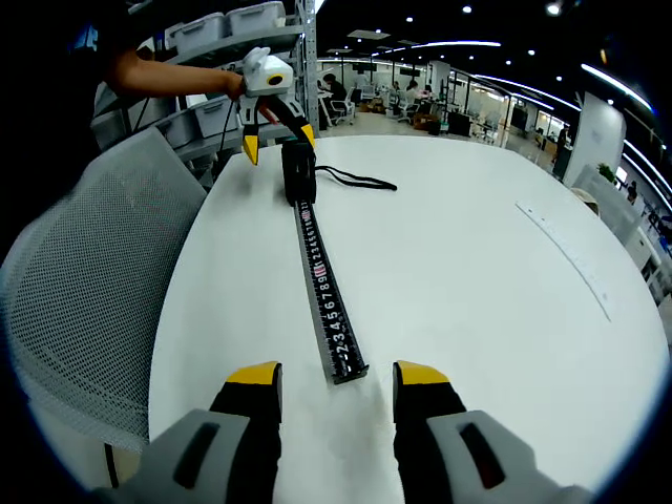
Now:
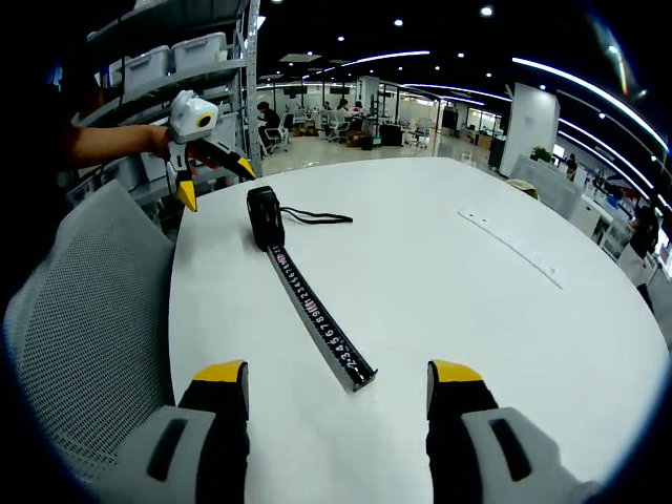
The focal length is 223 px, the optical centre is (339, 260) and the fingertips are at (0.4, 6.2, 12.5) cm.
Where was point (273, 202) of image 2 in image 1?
[307, 155]
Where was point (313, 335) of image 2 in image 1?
[312, 304]
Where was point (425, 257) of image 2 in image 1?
[471, 244]
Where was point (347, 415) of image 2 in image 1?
[325, 407]
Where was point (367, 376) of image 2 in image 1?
[355, 370]
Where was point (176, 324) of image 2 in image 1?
[183, 270]
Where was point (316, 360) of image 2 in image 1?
[307, 334]
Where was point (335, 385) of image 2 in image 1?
[318, 372]
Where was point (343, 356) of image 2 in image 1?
[336, 337]
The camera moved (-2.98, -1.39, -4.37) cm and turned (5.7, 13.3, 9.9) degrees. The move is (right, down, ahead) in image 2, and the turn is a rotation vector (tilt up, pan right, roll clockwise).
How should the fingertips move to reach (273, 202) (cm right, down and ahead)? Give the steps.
In image 1: (307, 155)
Lens distortion: small
Without the rotation = (307, 155) rotated by (-5.7, -13.3, -9.9) degrees = (237, 186)
Parallax in x = 237 - 273 = -36 px
Pixels from centre = 237 - 339 = -102 px
Depth = (focal length * move right - pixels from centre * move ahead) / parallax = (223 * (-2.98) - (-102) * (-4.37)) / (-36) = (-664.54 - 445.74) / (-36) = -1110.28 / (-36) = 30.8 cm
Right of the camera: about -9.7 cm
Down from the camera: about -8.6 cm
Offset = (right, down, depth) - fingertips = (-9.7, -8.6, 30.8) - (0.4, 6.2, 12.5) = (-10.1, -14.8, 18.3) cm
Would the fingertips close on that exact spot? no
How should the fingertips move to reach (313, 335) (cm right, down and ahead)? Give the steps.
In image 1: (312, 304)
Lens distortion: small
Without the rotation = (312, 304) rotated by (-5.7, -13.3, -9.9) degrees = (267, 340)
Parallax in x = 267 - 313 = -46 px
Pixels from centre = 267 - 339 = -72 px
Depth = (focal length * move right - pixels from centre * move ahead) / parallax = (223 * (-2.98) - (-72) * (-4.37)) / (-46) = (-664.54 - 314.64) / (-46) = -979.18 / (-46) = 21.3 cm
Right of the camera: about -2.6 cm
Down from the camera: about 7.5 cm
Offset = (right, down, depth) - fingertips = (-2.6, 7.5, 21.3) - (0.4, 6.2, 12.5) = (-3.0, 1.3, 8.8) cm
Would the fingertips close on that exact spot? no
